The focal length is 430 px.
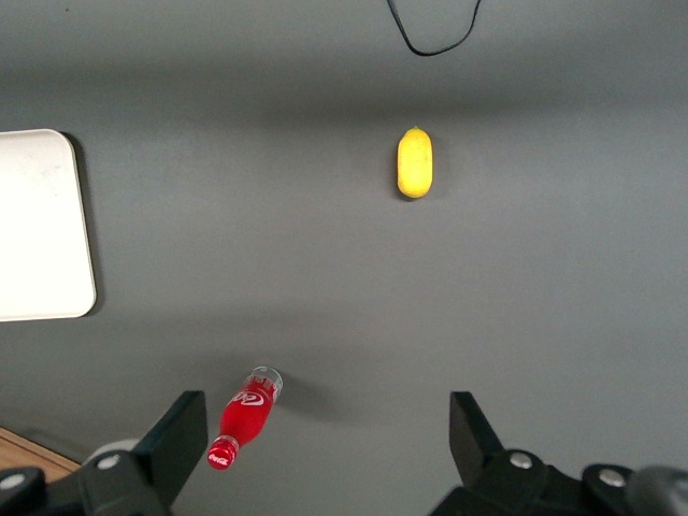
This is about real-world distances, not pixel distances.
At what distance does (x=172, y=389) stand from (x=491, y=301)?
480 mm

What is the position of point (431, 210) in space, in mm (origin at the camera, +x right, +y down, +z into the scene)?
(107, -59, 566)

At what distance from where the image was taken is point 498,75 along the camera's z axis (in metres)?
0.54

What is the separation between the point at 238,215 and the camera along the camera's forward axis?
0.58 metres

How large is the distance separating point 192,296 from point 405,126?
14.56 inches

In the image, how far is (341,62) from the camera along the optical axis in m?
0.55

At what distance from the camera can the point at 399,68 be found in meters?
0.55

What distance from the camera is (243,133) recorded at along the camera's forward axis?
0.56 meters

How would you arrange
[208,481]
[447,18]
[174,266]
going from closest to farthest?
1. [447,18]
2. [174,266]
3. [208,481]

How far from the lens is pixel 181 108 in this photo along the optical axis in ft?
1.84

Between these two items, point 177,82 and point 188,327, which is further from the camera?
point 188,327

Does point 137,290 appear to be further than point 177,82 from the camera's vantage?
Yes

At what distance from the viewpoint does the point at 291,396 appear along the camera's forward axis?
60.9cm

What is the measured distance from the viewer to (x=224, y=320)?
1.960 feet

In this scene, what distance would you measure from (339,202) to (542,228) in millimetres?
271

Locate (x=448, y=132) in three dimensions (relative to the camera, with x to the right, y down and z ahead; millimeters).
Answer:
(128, -159, 554)

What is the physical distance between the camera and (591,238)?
0.57 m

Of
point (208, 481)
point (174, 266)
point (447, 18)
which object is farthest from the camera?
point (208, 481)

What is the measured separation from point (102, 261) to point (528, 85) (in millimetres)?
612

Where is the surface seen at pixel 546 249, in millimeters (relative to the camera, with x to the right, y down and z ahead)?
(261, -7, 569)

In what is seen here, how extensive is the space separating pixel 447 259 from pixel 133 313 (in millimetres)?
442

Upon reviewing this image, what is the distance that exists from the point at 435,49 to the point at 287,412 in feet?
1.73

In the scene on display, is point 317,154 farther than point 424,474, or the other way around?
point 424,474
